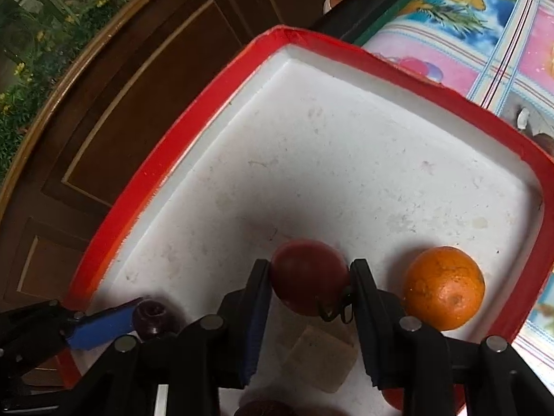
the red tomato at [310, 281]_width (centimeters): 3
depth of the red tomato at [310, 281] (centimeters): 11
